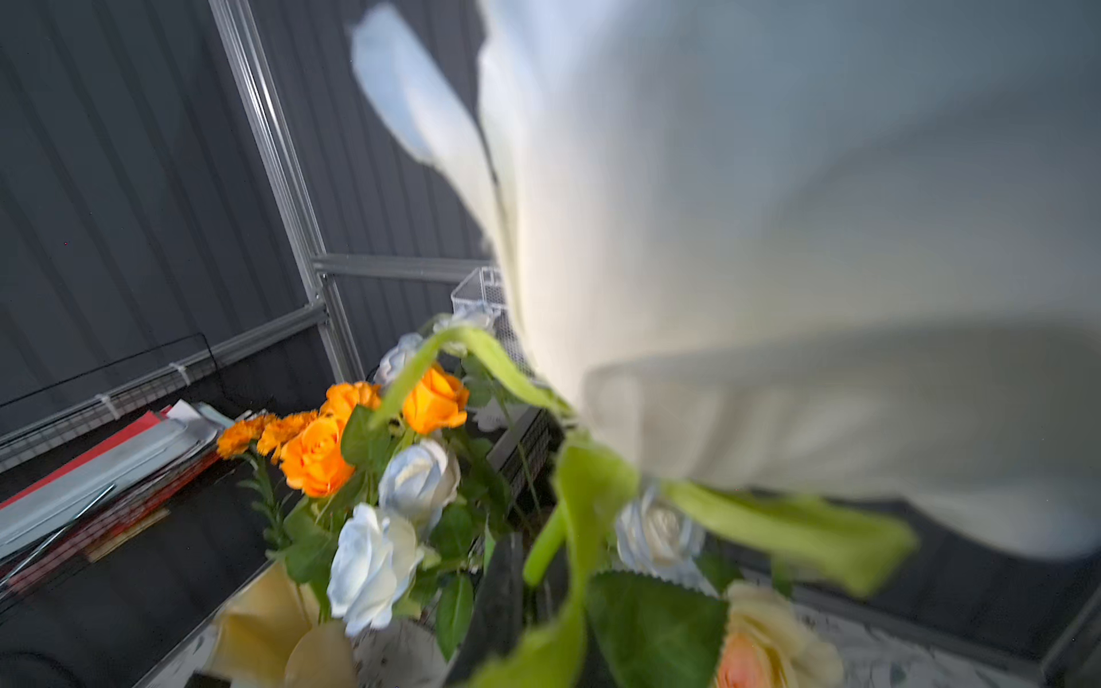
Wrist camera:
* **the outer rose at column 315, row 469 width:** 50 millimetres
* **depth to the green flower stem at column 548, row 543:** 88 millimetres
